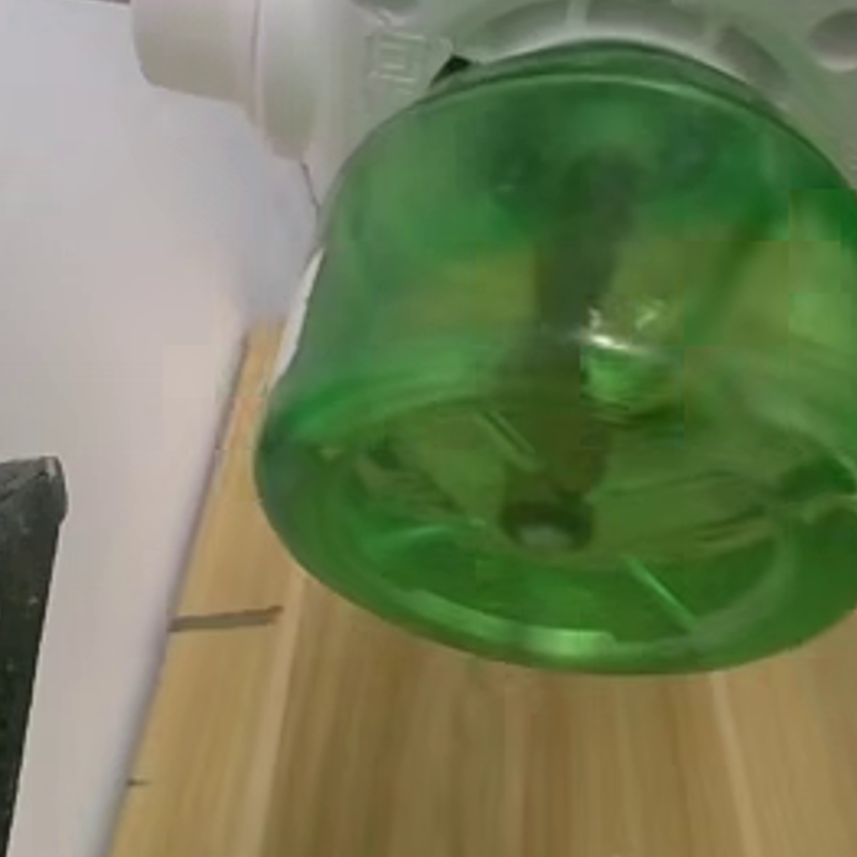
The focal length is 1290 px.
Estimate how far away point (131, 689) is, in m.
0.45
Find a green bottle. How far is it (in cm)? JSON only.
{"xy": [578, 415], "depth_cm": 8.6}
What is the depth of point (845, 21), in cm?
9.9
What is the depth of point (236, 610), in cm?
46.8
